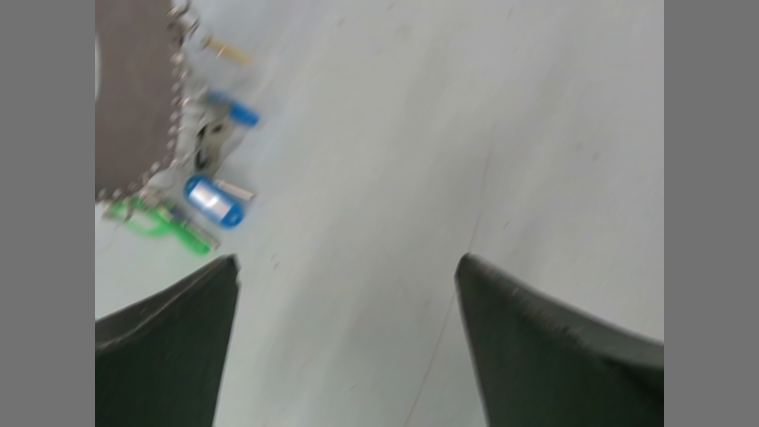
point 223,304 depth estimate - 5.1 in
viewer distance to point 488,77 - 13.7 in
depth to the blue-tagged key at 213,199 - 13.0 in
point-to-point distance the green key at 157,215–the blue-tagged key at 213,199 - 1.7 in
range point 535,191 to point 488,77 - 4.1 in
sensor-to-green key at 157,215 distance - 12.8 in
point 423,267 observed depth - 11.3 in
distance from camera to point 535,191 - 11.7 in
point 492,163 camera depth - 12.4 in
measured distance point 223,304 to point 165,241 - 9.5 in
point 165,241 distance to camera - 13.2 in
